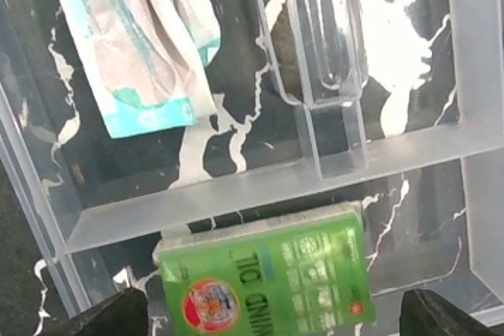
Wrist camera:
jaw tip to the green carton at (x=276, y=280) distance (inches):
0.2
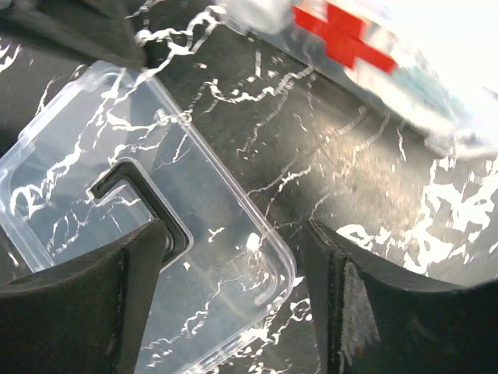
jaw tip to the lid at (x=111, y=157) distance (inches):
5.7
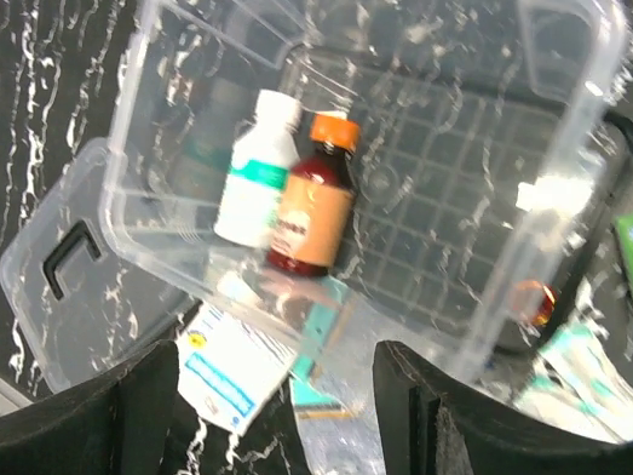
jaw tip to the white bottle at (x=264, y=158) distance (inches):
7.4
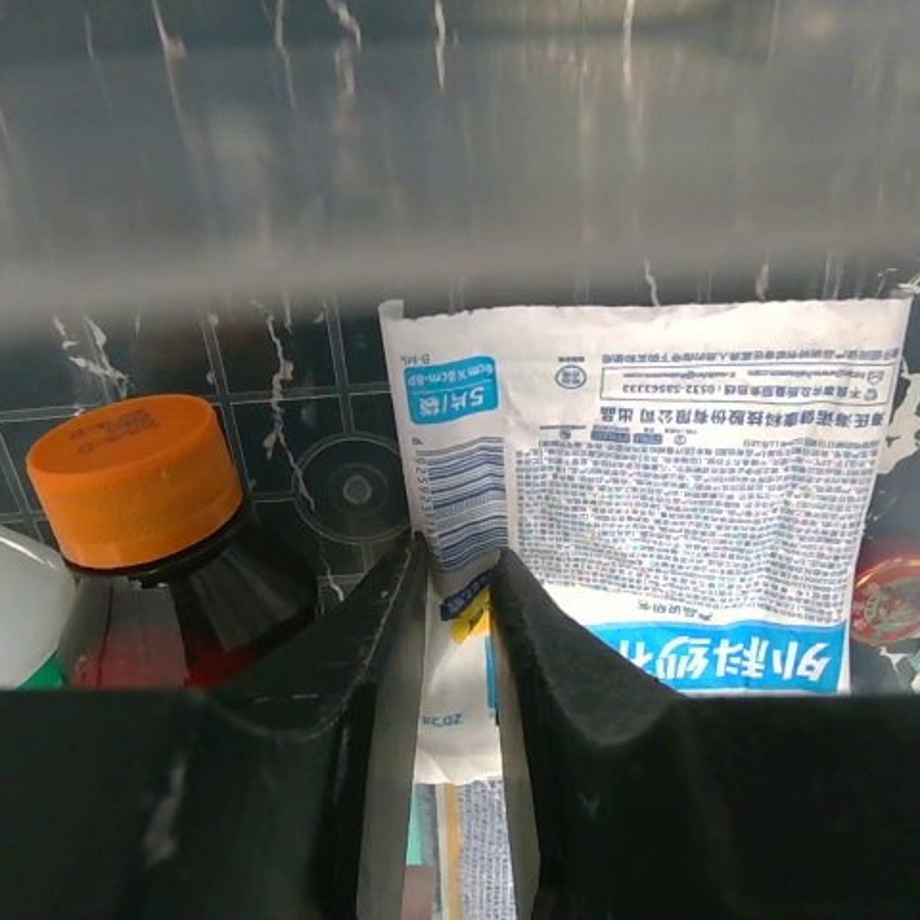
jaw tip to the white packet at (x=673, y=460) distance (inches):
1.9
